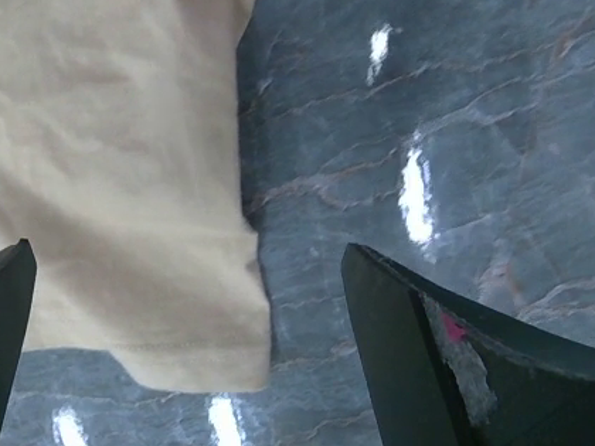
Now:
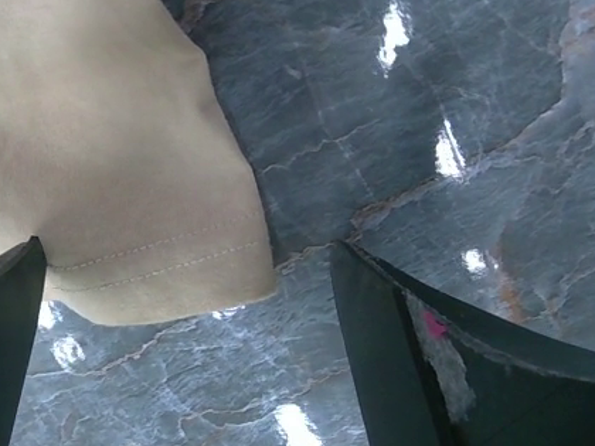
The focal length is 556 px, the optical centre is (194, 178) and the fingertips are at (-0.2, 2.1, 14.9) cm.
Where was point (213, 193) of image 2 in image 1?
[240, 315]
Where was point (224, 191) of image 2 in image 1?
[248, 316]
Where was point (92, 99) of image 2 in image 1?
[173, 238]
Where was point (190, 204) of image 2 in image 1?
[224, 320]
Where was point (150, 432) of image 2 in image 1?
out of view
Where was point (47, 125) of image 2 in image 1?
[137, 246]
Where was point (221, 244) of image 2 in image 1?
[239, 350]
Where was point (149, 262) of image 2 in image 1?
[190, 354]
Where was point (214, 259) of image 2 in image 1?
[232, 360]
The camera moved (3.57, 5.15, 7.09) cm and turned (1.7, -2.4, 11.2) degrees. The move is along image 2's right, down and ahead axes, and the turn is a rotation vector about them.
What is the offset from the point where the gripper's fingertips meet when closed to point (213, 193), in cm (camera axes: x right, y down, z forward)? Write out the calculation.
In image 1: (240, 315)
Lens distortion: small
Corrected for the turn = (240, 315) rotated by (-1.7, 2.4, -11.2) degrees = (292, 319)
Disparity in y = 319 - 193 = 126 px
Pixels from centre = 319 - 178 = 141 px
Depth = (focal length * move down - pixels from centre * move ahead) / disparity = (556 * 5.15 - 141 * 7.09) / 126 = (2863.4 - 999.69) / 126 = 1863.71 / 126 = 14.8 cm
Right of the camera = (x - centre x) * depth / focal length = (213 - 194) * 14.8 / 556 = 0.5 cm
Down from the camera = (y - centre y) * depth / focal length = (193 - 178) * 14.8 / 556 = 0.4 cm
From the fingertips = (right, down, depth) - fingertips = (0.5, 0.4, 14.8) - (-0.2, 2.1, 14.9) = (0.7, -1.7, -0.1) cm
If I closed now, would that point be between the fingertips? maybe
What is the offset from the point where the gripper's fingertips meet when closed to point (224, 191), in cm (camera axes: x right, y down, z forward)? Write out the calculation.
In image 1: (248, 316)
Lens distortion: small
Corrected for the turn = (248, 316) rotated by (-1.7, 2.4, -11.2) degrees = (300, 319)
Disparity in y = 319 - 191 = 128 px
Pixels from centre = 319 - 178 = 141 px
Depth = (focal length * move down - pixels from centre * move ahead) / disparity = (556 * 5.15 - 141 * 7.09) / 128 = (2863.4 - 999.69) / 128 = 1863.71 / 128 = 14.6 cm
Right of the camera = (x - centre x) * depth / focal length = (224 - 194) * 14.6 / 556 = 0.8 cm
Down from the camera = (y - centre y) * depth / focal length = (191 - 178) * 14.6 / 556 = 0.3 cm
From the fingertips = (right, down, depth) - fingertips = (0.8, 0.3, 14.6) - (-0.2, 2.1, 14.9) = (1.0, -1.8, -0.3) cm
If I closed now, would that point be between the fingertips? maybe
